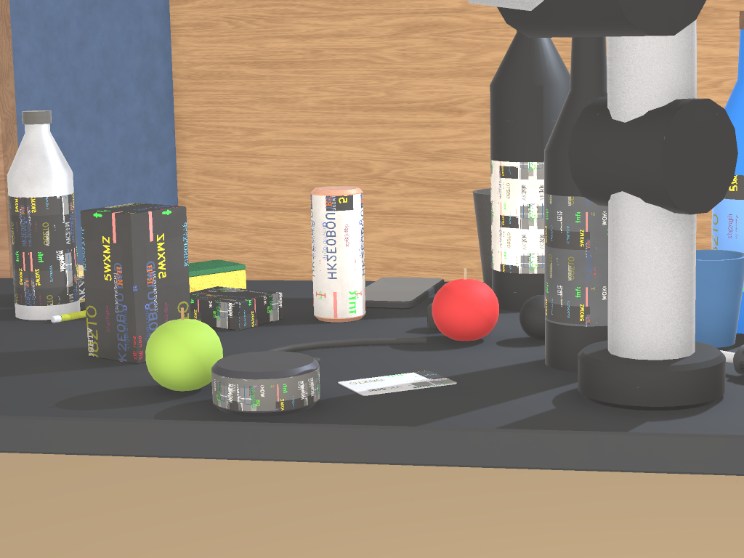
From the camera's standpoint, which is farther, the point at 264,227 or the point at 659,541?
the point at 264,227

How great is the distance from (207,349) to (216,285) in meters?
0.447

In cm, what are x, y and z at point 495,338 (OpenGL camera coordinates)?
(11.7, -5.7, -145.3)

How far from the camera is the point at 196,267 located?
1701 millimetres

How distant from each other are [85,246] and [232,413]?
0.960 feet

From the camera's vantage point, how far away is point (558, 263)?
4.266 ft

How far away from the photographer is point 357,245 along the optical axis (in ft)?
5.075

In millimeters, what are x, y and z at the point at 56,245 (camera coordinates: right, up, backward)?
(-329, 35, -1598)

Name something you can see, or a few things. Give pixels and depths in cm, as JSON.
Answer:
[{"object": "bottle", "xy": [42, 224], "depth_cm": 158.9}, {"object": "box", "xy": [133, 276], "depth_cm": 136.3}]

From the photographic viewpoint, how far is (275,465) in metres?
3.338

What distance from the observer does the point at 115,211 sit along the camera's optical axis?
137.7cm

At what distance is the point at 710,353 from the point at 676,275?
0.243ft

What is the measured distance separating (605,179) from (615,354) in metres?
0.139

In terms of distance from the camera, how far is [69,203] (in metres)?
1.607

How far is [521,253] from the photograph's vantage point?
5.181 feet

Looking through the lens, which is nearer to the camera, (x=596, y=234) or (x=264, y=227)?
(x=596, y=234)

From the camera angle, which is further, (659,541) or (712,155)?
(659,541)

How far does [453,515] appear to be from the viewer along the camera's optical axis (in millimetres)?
2965
